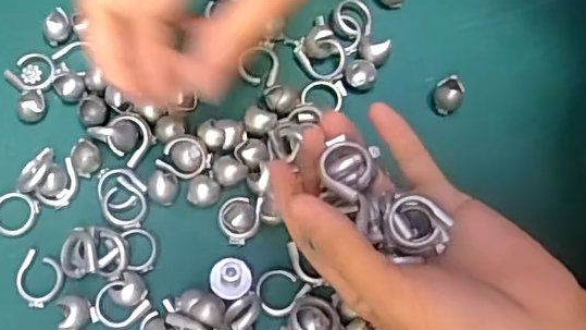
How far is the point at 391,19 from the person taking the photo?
0.365 metres

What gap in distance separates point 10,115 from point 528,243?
0.878ft

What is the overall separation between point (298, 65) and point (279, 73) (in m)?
0.011

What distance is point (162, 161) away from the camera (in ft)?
1.065

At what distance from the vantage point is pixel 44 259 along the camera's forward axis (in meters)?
0.306

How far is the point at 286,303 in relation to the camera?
0.308m

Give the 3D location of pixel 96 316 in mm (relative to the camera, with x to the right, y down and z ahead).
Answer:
(-97, 75, 298)

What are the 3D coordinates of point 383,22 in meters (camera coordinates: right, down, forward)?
(0.050, -0.080, 0.364)

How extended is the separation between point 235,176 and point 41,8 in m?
0.152

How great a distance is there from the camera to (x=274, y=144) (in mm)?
332

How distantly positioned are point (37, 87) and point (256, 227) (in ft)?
0.467

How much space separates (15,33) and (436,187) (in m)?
0.245

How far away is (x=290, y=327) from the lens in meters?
0.297

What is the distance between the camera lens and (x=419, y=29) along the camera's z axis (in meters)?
0.364

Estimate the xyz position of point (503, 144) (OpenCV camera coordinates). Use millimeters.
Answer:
(113, -10, 347)

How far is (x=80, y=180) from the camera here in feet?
1.056

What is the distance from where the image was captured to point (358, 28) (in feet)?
1.183
